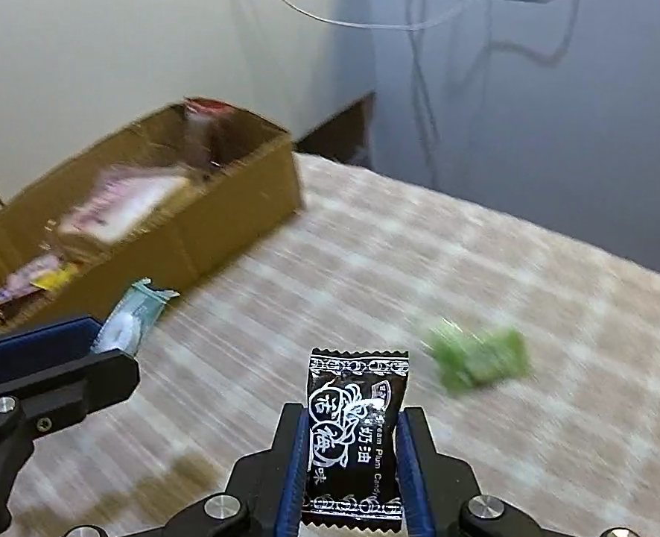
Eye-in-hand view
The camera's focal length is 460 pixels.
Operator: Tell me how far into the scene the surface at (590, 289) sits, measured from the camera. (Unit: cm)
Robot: ~25.1 centimeters
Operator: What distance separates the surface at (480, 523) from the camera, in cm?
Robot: ~7.0 centimeters
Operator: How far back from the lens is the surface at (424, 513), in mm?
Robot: ~76 millimeters
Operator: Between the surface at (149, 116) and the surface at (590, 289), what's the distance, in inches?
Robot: ~15.3 inches
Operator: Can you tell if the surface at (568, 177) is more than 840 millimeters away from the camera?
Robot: No
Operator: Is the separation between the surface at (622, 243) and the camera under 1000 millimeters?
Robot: Yes
